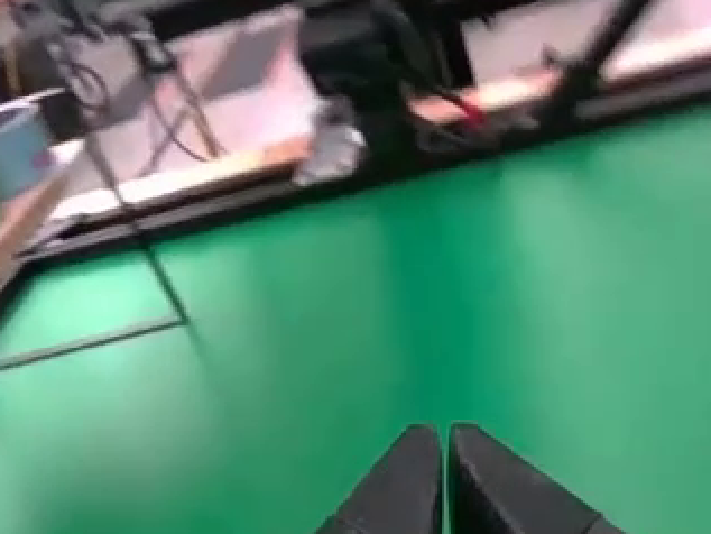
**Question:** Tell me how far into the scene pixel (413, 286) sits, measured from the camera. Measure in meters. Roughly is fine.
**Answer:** around 0.49 m

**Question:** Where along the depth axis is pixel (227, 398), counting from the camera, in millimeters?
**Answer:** around 444 mm

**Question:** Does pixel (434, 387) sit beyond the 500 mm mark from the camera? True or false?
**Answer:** false

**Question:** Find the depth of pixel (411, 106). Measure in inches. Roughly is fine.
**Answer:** around 24 in

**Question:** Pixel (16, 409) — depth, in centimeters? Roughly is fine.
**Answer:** around 51 cm

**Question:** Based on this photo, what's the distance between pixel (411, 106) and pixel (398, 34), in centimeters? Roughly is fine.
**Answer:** around 7 cm

